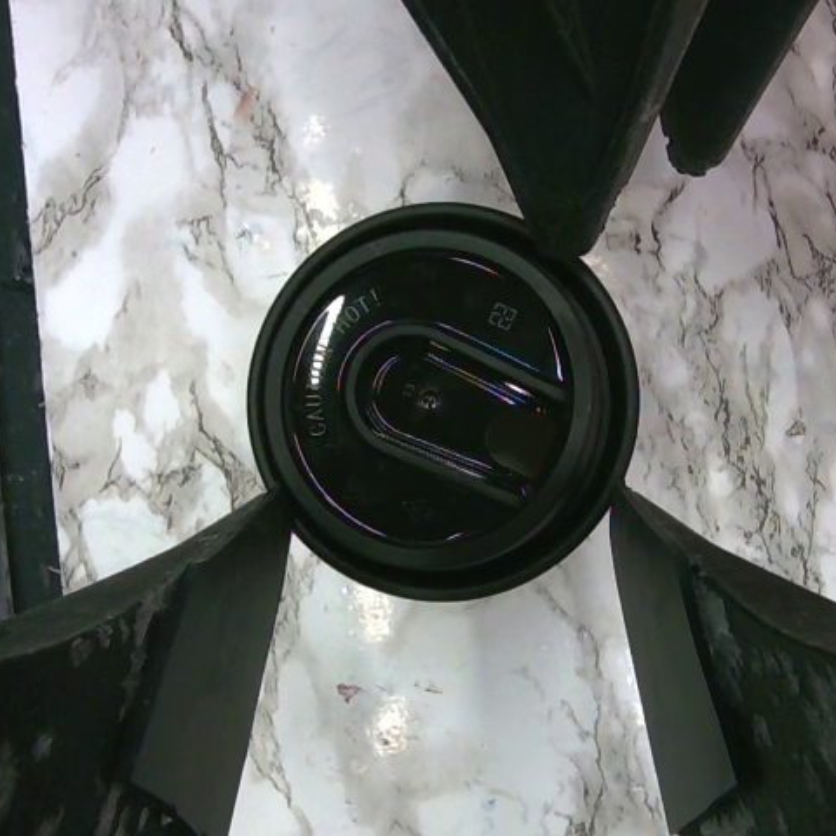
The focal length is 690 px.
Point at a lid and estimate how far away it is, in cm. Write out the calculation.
Location: (444, 397)
Opposite edges: (279, 296), (603, 512)
Apparent size = √((603 - 279)² + (512 - 296)²) = 389 px
Real size ≈ 8.6 cm
Depth = focal length × real size / apparent size = 690 × 8.6 / 389 = 15.3 cm
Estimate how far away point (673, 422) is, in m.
0.238
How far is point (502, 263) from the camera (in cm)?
14.3
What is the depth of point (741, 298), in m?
0.236
